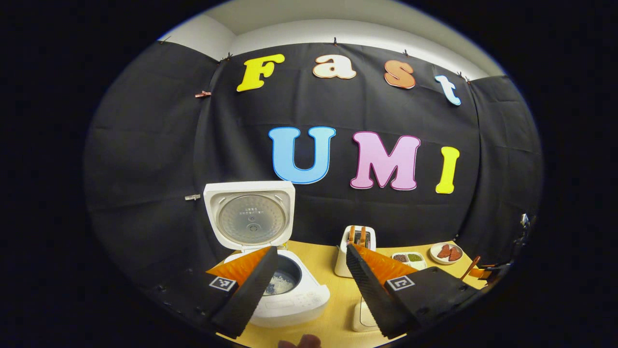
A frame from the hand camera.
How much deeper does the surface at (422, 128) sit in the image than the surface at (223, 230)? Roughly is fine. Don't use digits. Twenty-three centimetres
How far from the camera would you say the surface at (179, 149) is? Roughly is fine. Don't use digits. Sixty-four centimetres
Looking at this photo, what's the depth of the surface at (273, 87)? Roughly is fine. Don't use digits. Seventy centimetres
